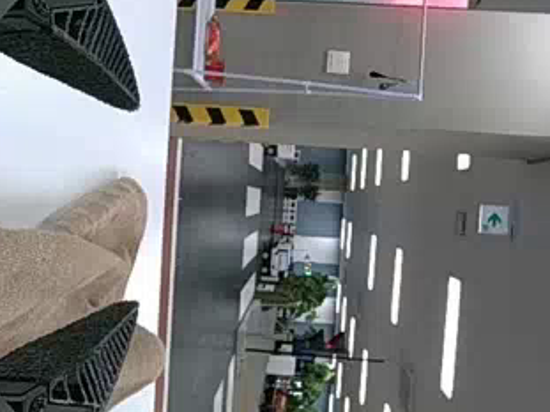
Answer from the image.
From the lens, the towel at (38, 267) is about 0.3m away.
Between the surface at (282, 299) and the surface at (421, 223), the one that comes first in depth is the surface at (421, 223).
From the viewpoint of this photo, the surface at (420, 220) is 5.4m away.
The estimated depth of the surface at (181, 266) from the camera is 3.4m.
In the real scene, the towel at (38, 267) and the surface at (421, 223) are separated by 5.5m, point to point.
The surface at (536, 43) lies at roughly 2.0m from the camera.
